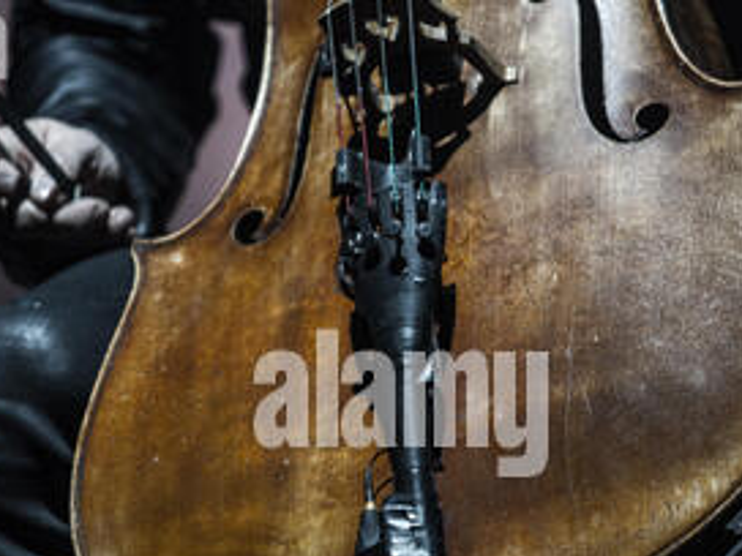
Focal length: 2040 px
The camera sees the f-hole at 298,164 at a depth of 47 in.
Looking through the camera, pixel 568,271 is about 41 in away.
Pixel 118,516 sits 43 in from the camera.
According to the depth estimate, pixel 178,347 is 45 in from the camera.
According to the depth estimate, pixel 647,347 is 39 in from the camera.
